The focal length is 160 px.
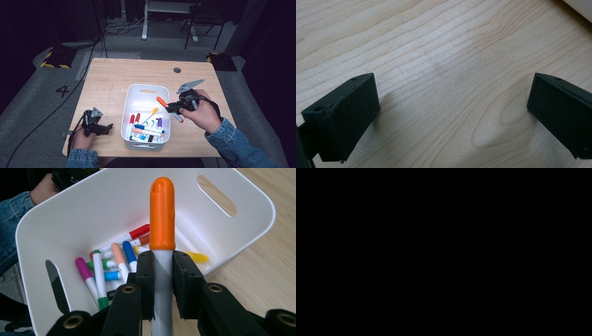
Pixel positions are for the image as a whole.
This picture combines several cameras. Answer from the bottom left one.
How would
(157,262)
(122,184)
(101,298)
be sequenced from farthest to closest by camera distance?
(101,298)
(122,184)
(157,262)

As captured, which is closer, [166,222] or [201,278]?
[201,278]

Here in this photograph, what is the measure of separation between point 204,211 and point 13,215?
0.372m

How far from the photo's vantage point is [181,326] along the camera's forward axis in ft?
0.832

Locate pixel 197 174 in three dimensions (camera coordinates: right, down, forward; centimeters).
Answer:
(7.4, -11.5, 23.2)

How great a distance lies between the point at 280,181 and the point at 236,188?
0.244 m

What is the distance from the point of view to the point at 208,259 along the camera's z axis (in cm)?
27.4

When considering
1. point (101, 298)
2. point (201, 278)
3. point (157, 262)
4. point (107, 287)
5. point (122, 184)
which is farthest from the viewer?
point (107, 287)

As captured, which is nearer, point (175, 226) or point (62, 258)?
point (62, 258)

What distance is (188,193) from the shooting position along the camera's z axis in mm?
268

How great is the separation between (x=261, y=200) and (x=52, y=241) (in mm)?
275

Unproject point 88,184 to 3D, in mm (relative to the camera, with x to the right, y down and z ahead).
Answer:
(-81, -92, 211)

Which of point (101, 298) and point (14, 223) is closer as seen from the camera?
point (101, 298)

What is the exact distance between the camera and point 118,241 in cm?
31.2

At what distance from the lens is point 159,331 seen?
3.43 inches

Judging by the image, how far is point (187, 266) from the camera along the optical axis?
79mm

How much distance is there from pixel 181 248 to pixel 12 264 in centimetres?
36.3

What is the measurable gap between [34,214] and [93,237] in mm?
104

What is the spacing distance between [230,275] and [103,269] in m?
0.228

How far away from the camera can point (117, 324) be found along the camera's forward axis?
5.0cm

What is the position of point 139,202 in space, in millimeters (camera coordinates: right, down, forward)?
(-15, -89, 282)

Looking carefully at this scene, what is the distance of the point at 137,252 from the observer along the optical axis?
294 millimetres

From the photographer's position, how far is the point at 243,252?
0.933 feet
